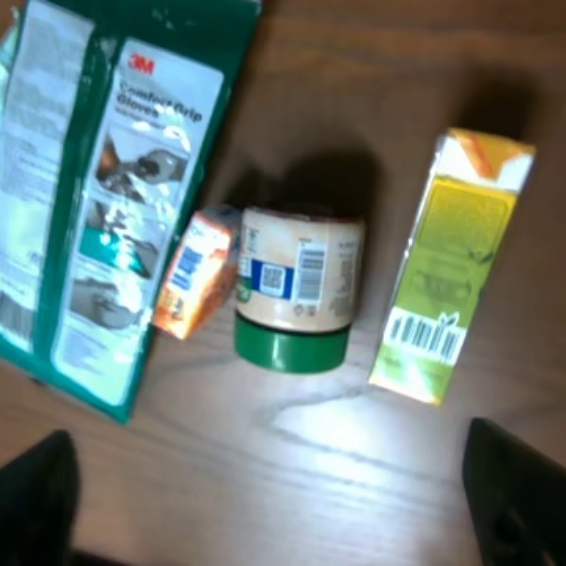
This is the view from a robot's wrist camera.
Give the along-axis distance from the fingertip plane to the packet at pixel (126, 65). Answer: The packet at pixel (126, 65): 23.9cm.
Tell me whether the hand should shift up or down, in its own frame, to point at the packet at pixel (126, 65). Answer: It's up.
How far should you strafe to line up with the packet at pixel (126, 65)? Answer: That's 7.7cm to the left.
